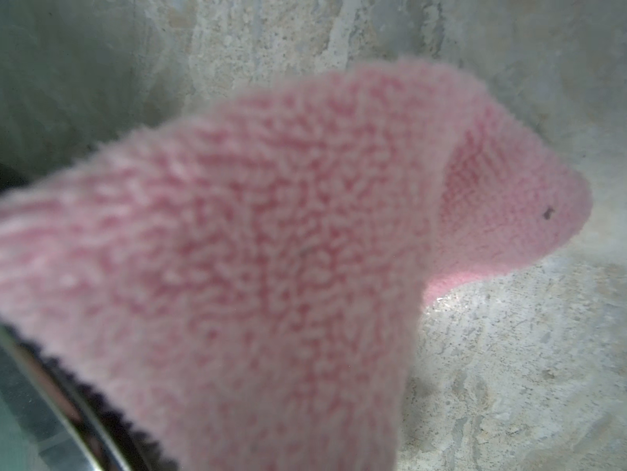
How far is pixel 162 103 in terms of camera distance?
132 mm

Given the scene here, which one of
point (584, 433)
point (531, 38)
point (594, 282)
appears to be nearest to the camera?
point (531, 38)

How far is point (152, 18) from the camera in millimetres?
121

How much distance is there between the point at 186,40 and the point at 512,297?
0.623 ft

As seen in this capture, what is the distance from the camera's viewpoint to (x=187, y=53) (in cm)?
12.2

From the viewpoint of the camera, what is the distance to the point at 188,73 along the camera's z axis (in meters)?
0.125

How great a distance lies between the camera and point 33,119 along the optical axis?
0.496 ft

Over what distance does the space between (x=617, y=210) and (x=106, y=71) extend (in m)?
0.241

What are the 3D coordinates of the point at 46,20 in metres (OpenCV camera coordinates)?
(-0.135, -0.100, 0.133)

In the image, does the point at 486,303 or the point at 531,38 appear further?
the point at 486,303

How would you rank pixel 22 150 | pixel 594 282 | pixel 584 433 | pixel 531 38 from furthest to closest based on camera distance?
pixel 22 150
pixel 584 433
pixel 594 282
pixel 531 38

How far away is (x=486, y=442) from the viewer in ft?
0.500

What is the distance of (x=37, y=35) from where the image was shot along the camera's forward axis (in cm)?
13.6

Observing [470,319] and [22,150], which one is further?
[22,150]

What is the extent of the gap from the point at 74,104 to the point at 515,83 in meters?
0.212

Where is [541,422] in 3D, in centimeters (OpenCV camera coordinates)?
(12.3, 9.4, 14.2)

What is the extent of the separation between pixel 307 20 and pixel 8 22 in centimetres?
16.0

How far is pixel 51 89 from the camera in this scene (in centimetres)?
14.3

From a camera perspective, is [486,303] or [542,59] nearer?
[542,59]

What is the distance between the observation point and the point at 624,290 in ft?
0.377

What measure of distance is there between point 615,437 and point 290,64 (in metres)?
0.236

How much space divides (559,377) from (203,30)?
0.760ft

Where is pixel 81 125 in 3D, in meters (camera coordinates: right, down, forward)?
(-0.128, -0.056, 0.145)
